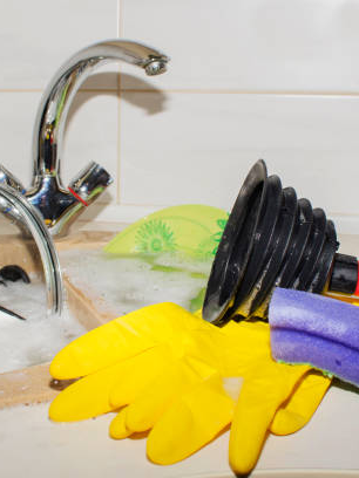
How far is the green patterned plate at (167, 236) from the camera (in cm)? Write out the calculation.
Edges: (109, 241), (216, 249)
Actual size: about 15.5 cm
Apparent size = sqrt((216 - 109)^2 + (249 - 241)^2) = 107 px
Focal length: about 530 px
Distance from the camera = focal length * actual size / apparent size = 530 * 15.5 / 107 = 76.8 cm
